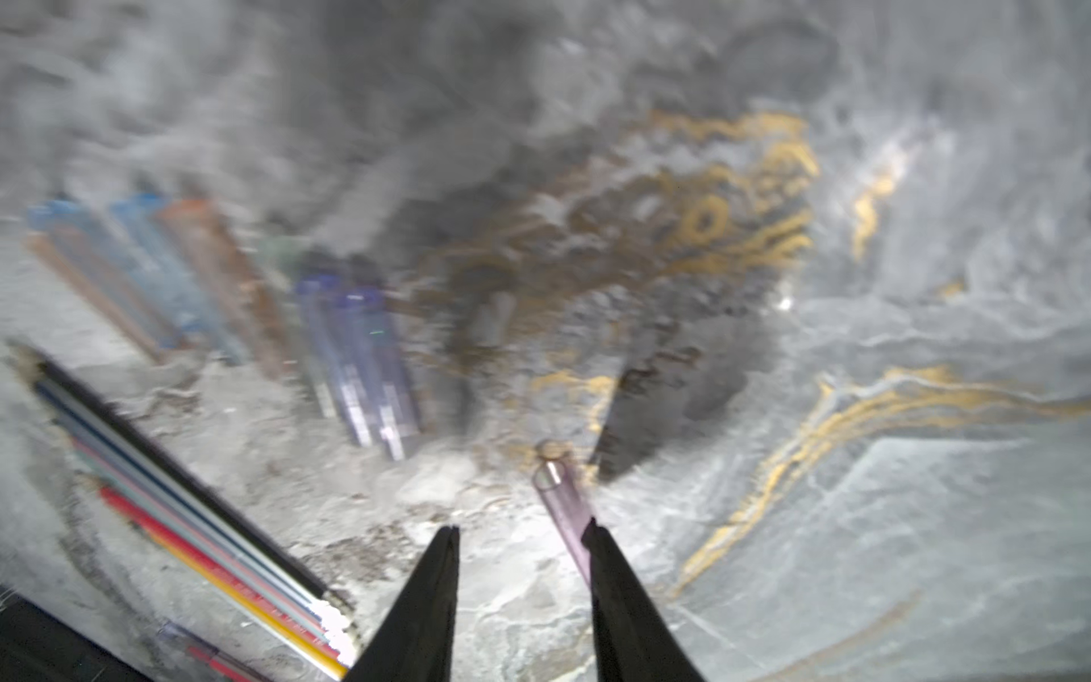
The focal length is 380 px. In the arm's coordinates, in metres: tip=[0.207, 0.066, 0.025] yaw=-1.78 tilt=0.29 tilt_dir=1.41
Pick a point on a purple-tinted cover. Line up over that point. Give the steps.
Purple-tinted cover: at (561, 495)
Going straight down, the gripper lands at: (549, 490)
Offset right in the image ≈ 0.004 m
Offset up in the image ≈ 0.000 m
Image right, in the arm's axes = (cos(yaw), sin(yaw)) = (cos(-1.78), sin(-1.78)) = (-0.208, -0.978)
Image up, in the arm's axes = (-sin(yaw), cos(yaw)) = (0.978, -0.208)
Move = offset right × image right + offset up × image up = 0.004 × (-0.208, -0.978) + 0.000 × (0.978, -0.208) = (-0.001, -0.004) m
New position = tip + move = (0.207, 0.066) + (-0.001, -0.004) = (0.206, 0.062) m
Distance to move = √((-0.001)² + (-0.004)²) = 0.004 m
Lined up to begin with (within 0.02 m)? 0.004 < 0.02, so yes
